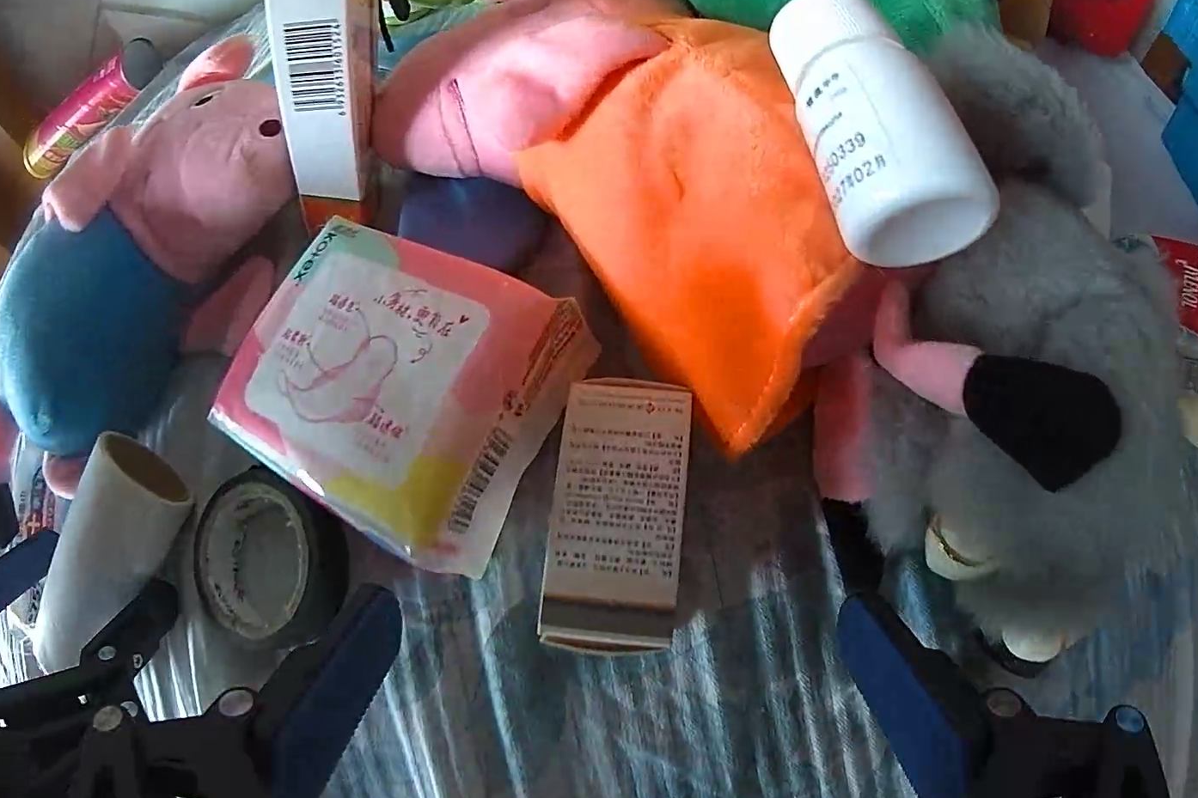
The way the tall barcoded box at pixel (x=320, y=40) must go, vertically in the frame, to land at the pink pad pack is down.
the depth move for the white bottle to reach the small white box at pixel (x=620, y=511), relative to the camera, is farther
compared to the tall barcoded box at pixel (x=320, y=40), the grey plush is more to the right in this shot.
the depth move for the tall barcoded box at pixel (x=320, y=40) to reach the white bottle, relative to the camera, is closer
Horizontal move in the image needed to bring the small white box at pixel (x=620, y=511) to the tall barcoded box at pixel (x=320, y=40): left.
